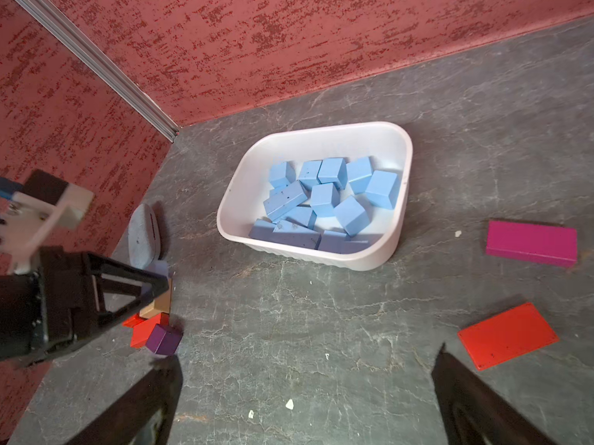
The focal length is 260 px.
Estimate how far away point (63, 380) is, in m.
0.448
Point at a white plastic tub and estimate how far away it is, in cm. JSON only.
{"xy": [379, 140], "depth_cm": 31.5}
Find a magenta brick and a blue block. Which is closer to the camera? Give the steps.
Magenta brick: pixel (520, 241), depth ~ 23.0 cm
Blue block: pixel (384, 185), depth ~ 30.0 cm
Comparison: 23.0 < 30.0
Answer: magenta brick
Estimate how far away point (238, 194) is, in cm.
38.7
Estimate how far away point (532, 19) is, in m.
0.353
